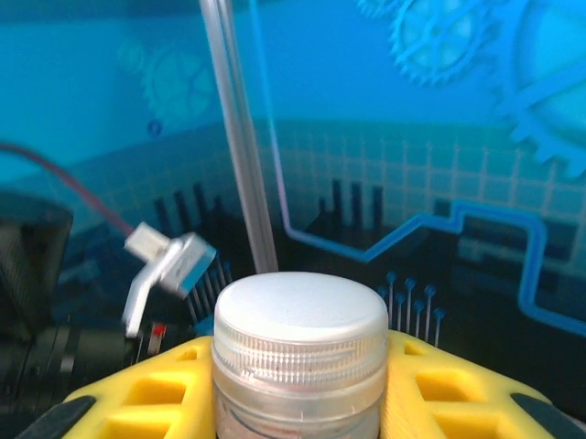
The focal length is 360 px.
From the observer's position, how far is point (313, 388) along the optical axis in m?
0.061

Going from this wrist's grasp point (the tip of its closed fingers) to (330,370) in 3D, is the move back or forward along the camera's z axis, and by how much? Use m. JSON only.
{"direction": "back", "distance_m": 0.031}

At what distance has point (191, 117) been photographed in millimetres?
689

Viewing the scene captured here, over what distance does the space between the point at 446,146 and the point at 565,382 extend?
1.209 feet

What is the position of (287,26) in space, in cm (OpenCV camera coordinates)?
(-1.2, -33.3, 60.1)

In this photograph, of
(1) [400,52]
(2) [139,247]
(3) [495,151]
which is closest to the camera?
(2) [139,247]

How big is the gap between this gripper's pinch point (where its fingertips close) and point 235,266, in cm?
76.8

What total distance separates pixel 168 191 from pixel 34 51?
289 millimetres

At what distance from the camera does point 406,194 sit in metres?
0.563

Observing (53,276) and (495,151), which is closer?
(53,276)

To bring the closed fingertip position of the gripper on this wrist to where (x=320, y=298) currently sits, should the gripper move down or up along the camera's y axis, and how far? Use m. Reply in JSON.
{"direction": "up", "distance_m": 0.018}

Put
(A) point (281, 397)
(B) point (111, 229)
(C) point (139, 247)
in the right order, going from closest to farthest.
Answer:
(A) point (281, 397), (C) point (139, 247), (B) point (111, 229)

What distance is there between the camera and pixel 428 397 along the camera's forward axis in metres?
0.069

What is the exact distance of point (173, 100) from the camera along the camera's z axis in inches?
25.83

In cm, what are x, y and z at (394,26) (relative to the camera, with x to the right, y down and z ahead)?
(13.5, -26.7, 48.0)

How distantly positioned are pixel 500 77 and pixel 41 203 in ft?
1.547

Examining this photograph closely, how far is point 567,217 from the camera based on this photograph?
1.382ft

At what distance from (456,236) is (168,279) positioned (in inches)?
17.04

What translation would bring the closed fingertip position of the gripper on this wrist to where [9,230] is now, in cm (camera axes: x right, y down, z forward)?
(-14.4, -3.1, 8.5)

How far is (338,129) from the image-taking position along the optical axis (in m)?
0.609

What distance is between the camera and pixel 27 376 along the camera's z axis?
20.2cm

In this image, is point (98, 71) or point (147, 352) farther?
point (98, 71)

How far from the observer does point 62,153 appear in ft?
1.807

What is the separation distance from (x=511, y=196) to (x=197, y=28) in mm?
597

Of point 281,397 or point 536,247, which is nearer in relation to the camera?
point 281,397

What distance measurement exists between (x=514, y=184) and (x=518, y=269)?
0.393 ft

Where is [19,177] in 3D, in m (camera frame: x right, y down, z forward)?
(-0.403, -0.066, 0.520)
